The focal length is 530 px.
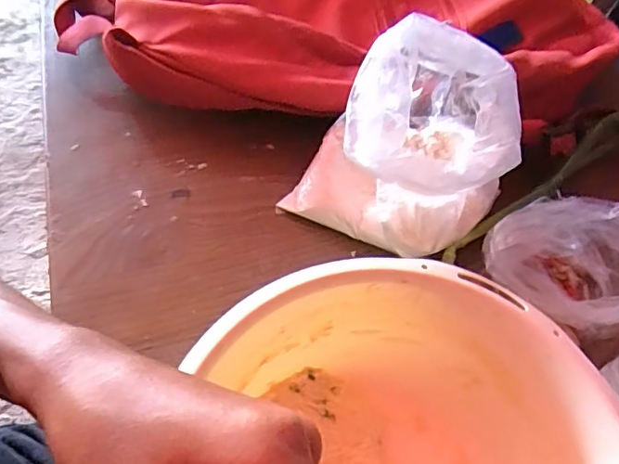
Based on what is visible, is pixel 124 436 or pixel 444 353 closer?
pixel 124 436

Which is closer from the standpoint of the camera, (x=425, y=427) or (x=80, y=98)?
(x=425, y=427)

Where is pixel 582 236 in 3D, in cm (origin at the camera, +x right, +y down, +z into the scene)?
(19.9, 0.3, 39.1)

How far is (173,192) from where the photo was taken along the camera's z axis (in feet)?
1.45

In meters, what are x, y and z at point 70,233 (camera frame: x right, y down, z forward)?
(-0.191, 0.001, 0.414)

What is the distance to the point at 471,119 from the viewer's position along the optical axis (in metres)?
0.39

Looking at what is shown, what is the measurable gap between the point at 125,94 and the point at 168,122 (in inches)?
2.20

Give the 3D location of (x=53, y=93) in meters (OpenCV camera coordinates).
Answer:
(-0.243, -0.132, 0.493)

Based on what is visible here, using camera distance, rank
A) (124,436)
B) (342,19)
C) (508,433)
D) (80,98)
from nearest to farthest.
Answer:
(124,436) → (508,433) → (80,98) → (342,19)

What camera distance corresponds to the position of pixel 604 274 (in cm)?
41.0

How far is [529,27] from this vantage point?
1.732 ft

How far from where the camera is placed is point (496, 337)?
0.32 m

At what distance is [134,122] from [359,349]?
0.987 feet

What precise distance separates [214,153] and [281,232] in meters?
0.10

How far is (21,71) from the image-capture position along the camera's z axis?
1.55 meters

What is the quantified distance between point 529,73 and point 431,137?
0.13 metres

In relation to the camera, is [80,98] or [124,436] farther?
[80,98]

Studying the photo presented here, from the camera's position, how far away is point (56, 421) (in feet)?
0.54

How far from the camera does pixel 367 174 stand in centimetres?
41.7

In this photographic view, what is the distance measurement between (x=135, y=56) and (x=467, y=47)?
0.26 metres

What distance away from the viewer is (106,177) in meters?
0.45

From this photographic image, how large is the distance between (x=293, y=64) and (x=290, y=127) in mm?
65

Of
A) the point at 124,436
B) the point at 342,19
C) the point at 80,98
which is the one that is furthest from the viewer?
the point at 342,19
